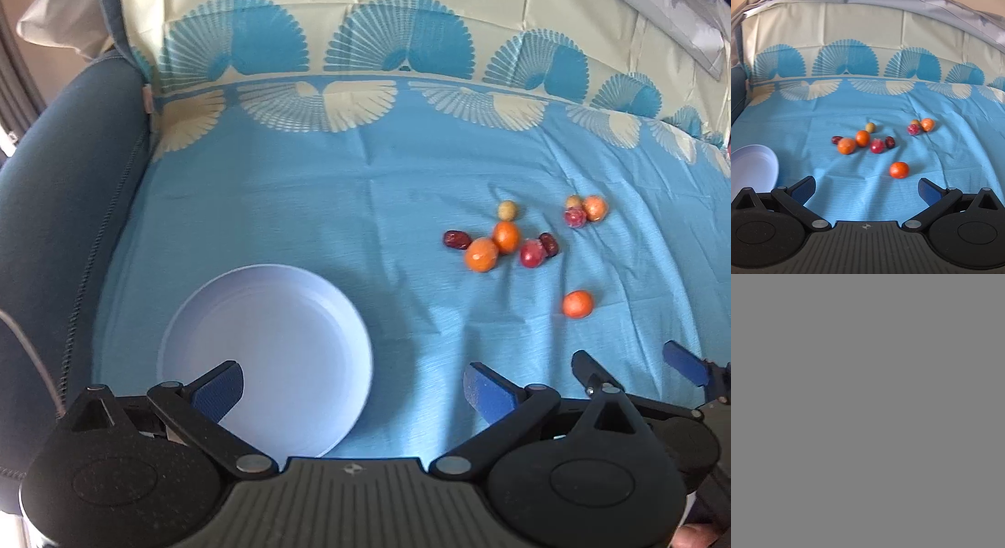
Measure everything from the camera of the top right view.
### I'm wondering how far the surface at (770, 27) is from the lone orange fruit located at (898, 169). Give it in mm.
689 mm.

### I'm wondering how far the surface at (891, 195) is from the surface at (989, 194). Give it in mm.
206 mm.

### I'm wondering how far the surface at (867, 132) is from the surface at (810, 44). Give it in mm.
436 mm.

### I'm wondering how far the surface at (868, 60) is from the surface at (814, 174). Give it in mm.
478 mm.

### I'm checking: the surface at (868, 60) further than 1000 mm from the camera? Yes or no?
No.

